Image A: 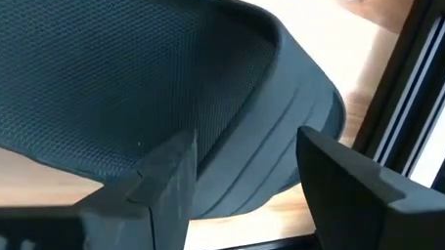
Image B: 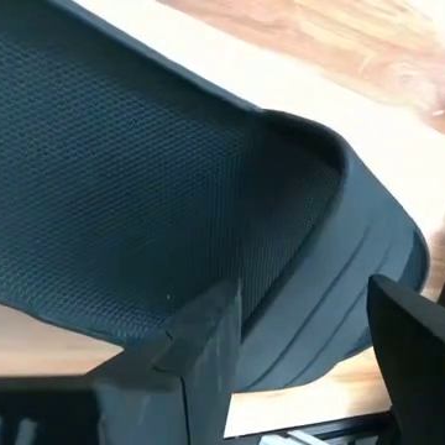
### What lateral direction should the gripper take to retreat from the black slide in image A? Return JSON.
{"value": "right"}

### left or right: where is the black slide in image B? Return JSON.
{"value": "left"}

